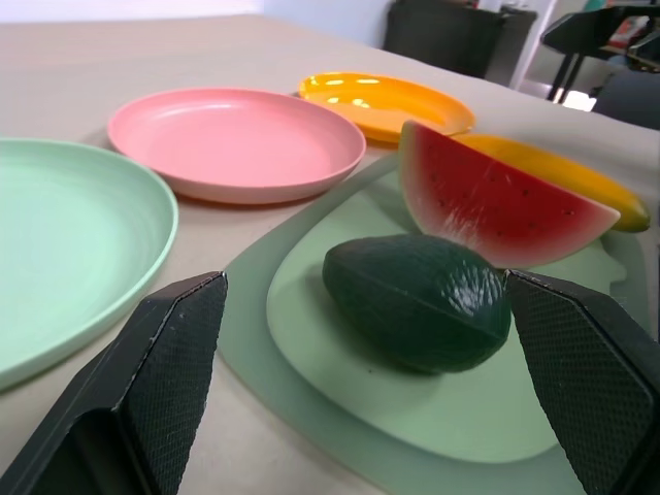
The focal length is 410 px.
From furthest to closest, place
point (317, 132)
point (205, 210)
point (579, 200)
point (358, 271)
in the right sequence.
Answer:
point (317, 132) → point (205, 210) → point (579, 200) → point (358, 271)

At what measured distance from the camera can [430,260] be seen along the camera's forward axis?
0.499 feet

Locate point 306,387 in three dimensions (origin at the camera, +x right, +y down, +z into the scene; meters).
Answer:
(-0.009, 0.054, 0.159)

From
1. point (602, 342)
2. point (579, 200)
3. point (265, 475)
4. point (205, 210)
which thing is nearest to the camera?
point (602, 342)

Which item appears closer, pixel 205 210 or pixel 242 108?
pixel 205 210

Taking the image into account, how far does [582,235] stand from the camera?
21.9cm

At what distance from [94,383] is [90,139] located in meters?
0.321

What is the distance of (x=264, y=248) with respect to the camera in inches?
9.07

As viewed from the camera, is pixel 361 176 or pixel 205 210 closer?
pixel 205 210

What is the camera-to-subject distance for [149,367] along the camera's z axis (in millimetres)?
62

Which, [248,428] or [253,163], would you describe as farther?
[253,163]

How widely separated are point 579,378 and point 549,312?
0.57 inches

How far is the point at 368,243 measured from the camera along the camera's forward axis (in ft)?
0.556

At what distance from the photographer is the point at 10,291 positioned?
0.602 ft

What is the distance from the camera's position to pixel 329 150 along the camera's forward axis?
0.346 m

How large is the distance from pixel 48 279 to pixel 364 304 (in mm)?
151

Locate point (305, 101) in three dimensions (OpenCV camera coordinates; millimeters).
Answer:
(-23, -138, 379)

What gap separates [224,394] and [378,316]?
0.066 m

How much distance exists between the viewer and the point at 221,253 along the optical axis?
0.225 meters

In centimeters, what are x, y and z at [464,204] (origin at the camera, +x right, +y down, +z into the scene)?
(8.1, -2.7, 24.6)

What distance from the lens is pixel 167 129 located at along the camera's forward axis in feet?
1.095

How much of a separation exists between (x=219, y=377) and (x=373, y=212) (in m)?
0.160

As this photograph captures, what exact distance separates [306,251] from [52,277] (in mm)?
126
